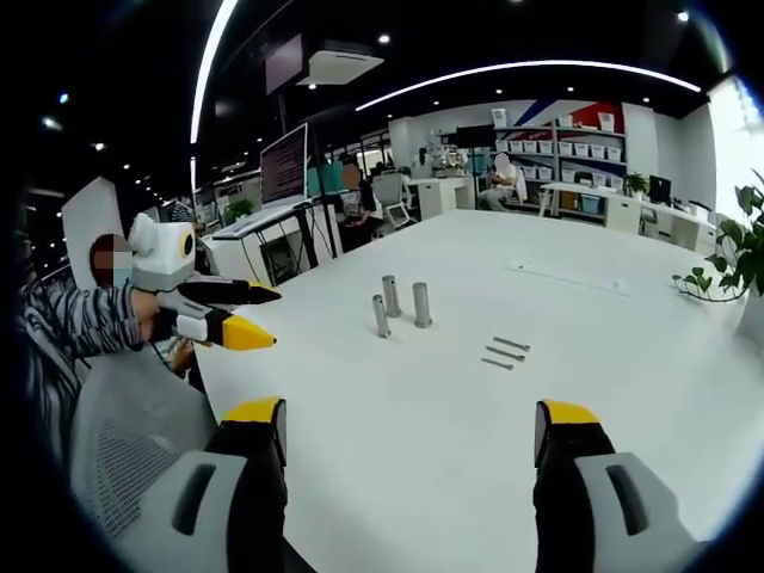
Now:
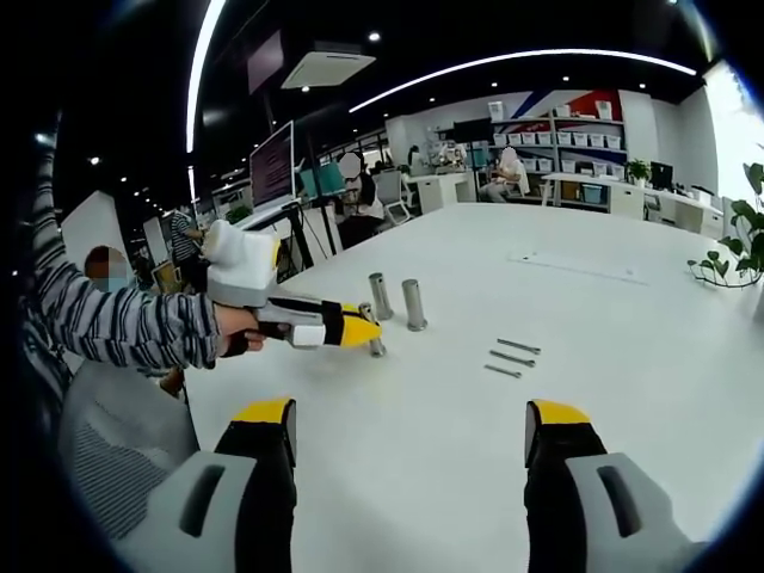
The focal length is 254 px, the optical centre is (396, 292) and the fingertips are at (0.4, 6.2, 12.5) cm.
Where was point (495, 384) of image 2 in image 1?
[490, 375]
